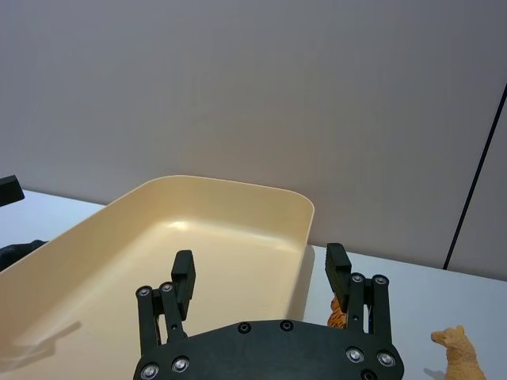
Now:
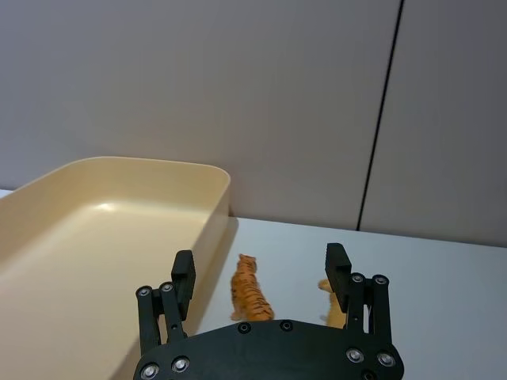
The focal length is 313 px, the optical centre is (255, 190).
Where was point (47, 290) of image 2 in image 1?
[131, 310]
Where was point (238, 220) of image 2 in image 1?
[314, 248]
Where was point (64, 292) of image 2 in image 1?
hidden
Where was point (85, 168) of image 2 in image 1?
[163, 185]
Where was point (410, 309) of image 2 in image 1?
out of view
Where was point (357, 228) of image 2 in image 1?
[444, 267]
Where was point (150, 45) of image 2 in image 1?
[242, 68]
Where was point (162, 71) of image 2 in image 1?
[251, 94]
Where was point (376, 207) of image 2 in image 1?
[469, 245]
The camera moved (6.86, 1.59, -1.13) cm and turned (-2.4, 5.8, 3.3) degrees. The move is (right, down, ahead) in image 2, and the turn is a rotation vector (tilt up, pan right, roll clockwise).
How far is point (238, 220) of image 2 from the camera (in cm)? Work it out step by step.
Match in image 1: (314, 248)
Lens distortion: small
Without the rotation = (314, 248) rotated by (2.4, -5.8, -3.3) degrees = (284, 231)
Disparity in x = 284 - 238 = 46 px
Pixels from centre = 284 - 255 = 29 px
Depth = (focal length * move right - pixels from centre * move ahead) / disparity = (313 * 6.86 - 29 * (-1.13)) / 46 = (2147.18 - (-32.77)) / 46 = 2179.95 / 46 = 47.4 cm
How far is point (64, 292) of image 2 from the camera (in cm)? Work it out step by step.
Match in image 1: hidden, so can't triangulate
Depth by eye: about 33.9 cm
